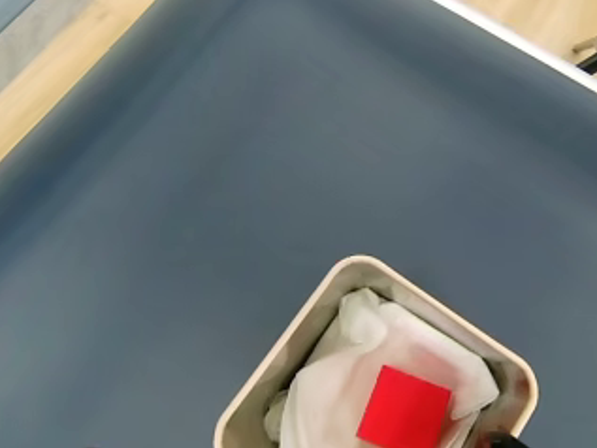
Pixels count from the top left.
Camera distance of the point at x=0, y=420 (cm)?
The point at x=0, y=420 sits about 29.3cm away.
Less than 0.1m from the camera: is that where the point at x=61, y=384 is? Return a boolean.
False
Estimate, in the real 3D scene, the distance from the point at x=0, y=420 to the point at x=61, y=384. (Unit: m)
Straight line: 0.028m.
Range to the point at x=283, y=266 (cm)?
Approximately 30.9cm.
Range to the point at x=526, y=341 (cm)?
The camera is 29.1cm from the point at x=526, y=341.
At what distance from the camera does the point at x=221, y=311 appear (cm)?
30.4cm or so.
